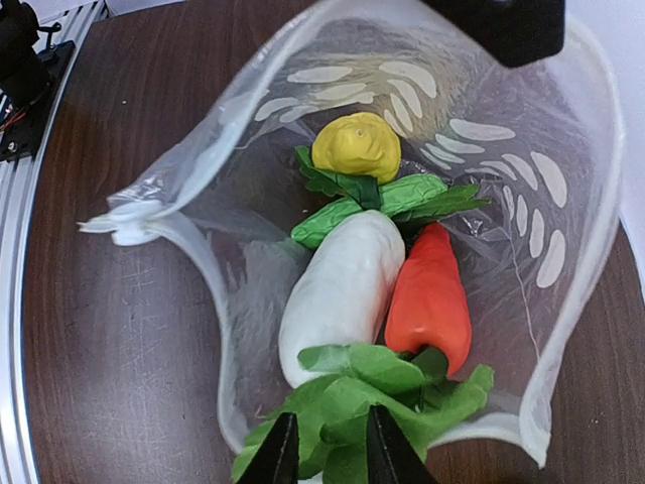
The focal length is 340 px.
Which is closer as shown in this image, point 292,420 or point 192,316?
point 292,420

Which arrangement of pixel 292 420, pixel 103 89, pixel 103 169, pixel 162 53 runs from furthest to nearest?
1. pixel 162 53
2. pixel 103 89
3. pixel 103 169
4. pixel 292 420

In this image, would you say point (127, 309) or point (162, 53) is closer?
point (127, 309)

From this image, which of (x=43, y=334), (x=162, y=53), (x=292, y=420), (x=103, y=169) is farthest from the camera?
(x=162, y=53)

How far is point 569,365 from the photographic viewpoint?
270 millimetres

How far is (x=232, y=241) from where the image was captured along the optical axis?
10.96 inches

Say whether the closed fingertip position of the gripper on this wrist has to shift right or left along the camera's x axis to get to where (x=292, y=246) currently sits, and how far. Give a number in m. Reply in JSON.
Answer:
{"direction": "left", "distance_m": 0.030}

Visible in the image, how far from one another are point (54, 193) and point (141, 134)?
0.113 metres

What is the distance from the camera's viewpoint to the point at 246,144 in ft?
1.018

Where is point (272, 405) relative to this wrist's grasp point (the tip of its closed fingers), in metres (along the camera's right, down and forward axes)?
(-0.044, 0.072, 0.146)

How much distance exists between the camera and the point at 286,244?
0.925 feet

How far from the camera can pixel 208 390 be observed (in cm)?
23.6

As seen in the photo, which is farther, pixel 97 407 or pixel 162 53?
pixel 162 53

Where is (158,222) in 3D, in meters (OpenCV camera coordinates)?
(-0.149, -0.015, 0.276)

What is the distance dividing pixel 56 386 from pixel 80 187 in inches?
7.59

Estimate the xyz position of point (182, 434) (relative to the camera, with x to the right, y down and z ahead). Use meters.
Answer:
(-0.113, 0.152, 0.222)

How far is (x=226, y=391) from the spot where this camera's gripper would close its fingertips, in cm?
17.7

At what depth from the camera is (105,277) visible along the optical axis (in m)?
0.254

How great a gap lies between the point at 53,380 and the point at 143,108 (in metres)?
0.288

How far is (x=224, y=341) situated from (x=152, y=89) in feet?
0.933

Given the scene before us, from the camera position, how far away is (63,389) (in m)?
0.216

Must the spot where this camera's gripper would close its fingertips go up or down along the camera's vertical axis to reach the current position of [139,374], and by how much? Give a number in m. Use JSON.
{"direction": "down", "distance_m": 0.054}

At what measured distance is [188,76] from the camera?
33.5 centimetres

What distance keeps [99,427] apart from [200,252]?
0.179 meters

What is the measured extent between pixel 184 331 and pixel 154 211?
0.110 meters

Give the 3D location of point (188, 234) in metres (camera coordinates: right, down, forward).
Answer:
(-0.118, -0.005, 0.276)

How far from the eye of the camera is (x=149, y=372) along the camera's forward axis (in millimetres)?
234
